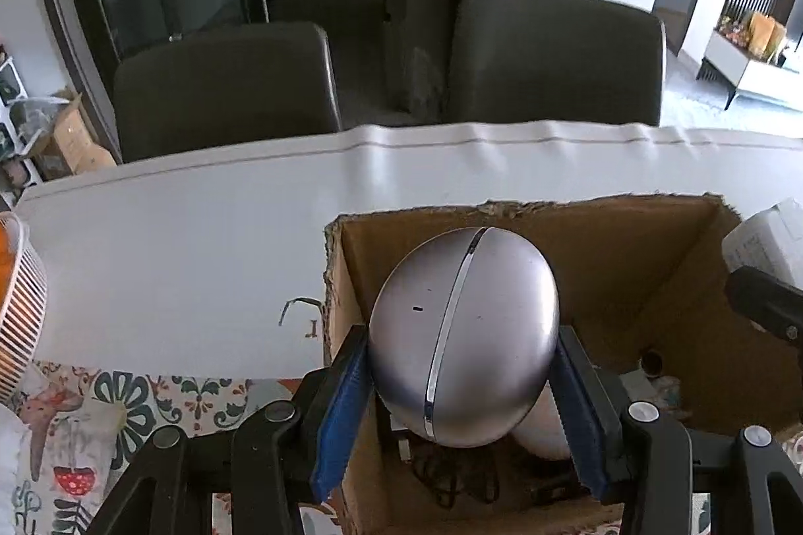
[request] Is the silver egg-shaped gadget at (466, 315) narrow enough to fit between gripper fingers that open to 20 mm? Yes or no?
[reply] no
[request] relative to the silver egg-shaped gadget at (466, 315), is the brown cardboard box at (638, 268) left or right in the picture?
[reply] right
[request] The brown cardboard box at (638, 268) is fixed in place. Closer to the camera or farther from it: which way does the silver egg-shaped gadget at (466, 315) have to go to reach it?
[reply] farther
